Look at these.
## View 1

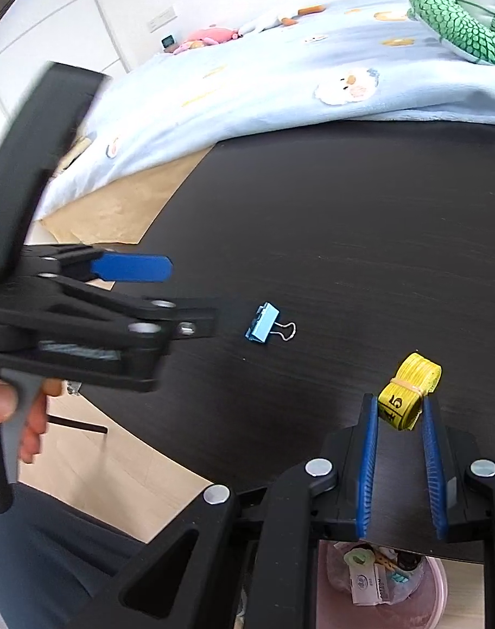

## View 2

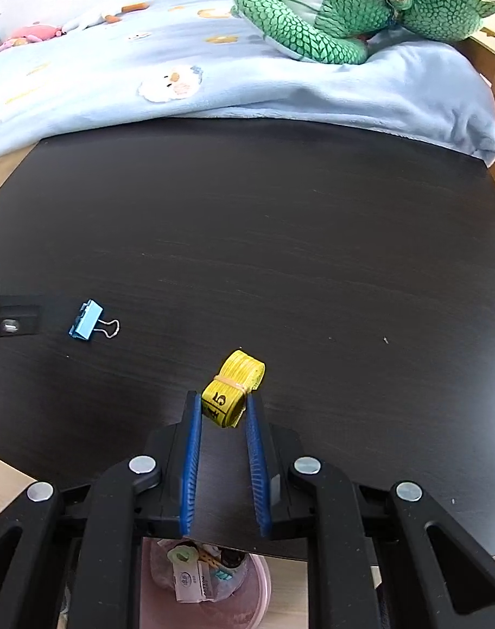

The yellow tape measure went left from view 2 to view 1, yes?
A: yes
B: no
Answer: B
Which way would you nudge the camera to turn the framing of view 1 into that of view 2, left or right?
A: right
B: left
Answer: A
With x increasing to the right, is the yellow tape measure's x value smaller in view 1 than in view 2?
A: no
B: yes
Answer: A
